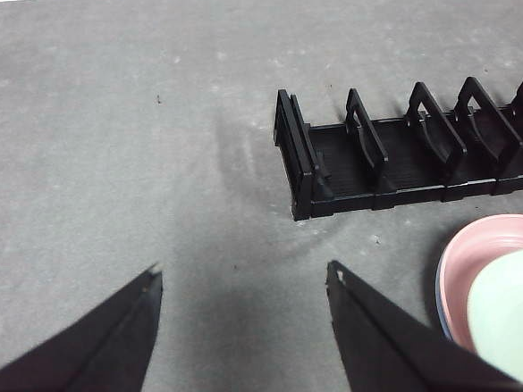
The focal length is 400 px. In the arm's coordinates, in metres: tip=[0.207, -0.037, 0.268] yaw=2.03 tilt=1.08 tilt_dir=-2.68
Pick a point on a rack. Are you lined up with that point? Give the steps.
Rack: at (430, 154)
Where the gripper would land if lowered straight down: below the picture
Offset right in the picture: about 0.201 m
Offset up in the picture: about 0.256 m
Picture right, in the arm's axes = (cos(yaw), sin(yaw)) = (cos(2.03), sin(2.03)) = (-0.443, 0.896)
Picture up, in the arm's axes = (-sin(yaw), cos(yaw)) = (-0.896, -0.443)
Move = offset right * picture right + offset up * picture up = 0.201 * (-0.443, 0.896) + 0.256 * (-0.896, -0.443) = (-0.318, 0.067) m
Target = tip + move = (0.207, -0.037) + (-0.318, 0.067) = (-0.111, 0.030) m
Distance to move = sqrt((-0.318)^2 + 0.067^2) = 0.325 m
Lined up (within 0.02 m)? 0.325 >= 0.02, so no
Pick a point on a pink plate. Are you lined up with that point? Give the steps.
Pink plate: at (490, 237)
Where the gripper would land if lowered straight down: below the picture
Offset right in the picture: about 0.231 m
Offset up in the picture: about 0.155 m
Picture right, in the arm's axes = (cos(yaw), sin(yaw)) = (cos(2.03), sin(2.03)) = (-0.443, 0.896)
Picture up, in the arm's axes = (-sin(yaw), cos(yaw)) = (-0.896, -0.443)
Move = offset right * picture right + offset up * picture up = 0.231 * (-0.443, 0.896) + 0.155 * (-0.896, -0.443) = (-0.241, 0.138) m
Target = tip + move = (0.207, -0.037) + (-0.241, 0.138) = (-0.034, 0.101) m
Distance to move = sqrt((-0.241)^2 + 0.138^2) = 0.278 m
Lined up (within 0.02 m)? 0.278 >= 0.02, so no
